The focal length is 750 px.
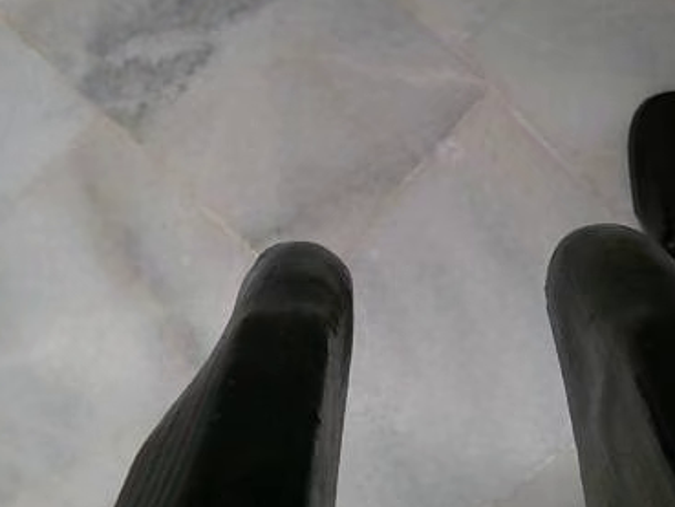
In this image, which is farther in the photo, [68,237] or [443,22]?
[68,237]

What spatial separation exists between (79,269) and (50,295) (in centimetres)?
4.2

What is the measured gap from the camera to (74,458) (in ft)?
2.515

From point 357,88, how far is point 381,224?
0.118m

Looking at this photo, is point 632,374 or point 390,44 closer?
point 632,374

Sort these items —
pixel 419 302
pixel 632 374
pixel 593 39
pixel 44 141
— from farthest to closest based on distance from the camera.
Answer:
pixel 44 141 → pixel 419 302 → pixel 593 39 → pixel 632 374

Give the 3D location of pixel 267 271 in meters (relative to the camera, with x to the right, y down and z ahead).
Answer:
(-0.009, 0.002, 0.096)

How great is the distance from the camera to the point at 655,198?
1.777ft

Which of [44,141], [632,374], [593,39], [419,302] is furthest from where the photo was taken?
[44,141]

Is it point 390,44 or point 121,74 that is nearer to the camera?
point 390,44

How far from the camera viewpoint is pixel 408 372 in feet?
2.177

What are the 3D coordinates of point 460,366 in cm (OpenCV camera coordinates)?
(10.8, 10.0, 65.1)

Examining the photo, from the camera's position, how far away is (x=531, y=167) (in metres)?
0.610

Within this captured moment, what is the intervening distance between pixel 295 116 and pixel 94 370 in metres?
0.318

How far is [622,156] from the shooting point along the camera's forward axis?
59.0 centimetres

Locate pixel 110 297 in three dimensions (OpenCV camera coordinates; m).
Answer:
(-0.213, 0.041, 0.727)

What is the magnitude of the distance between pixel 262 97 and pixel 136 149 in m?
0.130

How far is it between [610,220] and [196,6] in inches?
15.75

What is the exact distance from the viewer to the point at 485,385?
648mm

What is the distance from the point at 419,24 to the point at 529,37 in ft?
0.299

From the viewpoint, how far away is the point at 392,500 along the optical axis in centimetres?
68.4

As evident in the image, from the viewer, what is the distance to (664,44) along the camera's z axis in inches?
22.36

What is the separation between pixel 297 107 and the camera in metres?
0.651
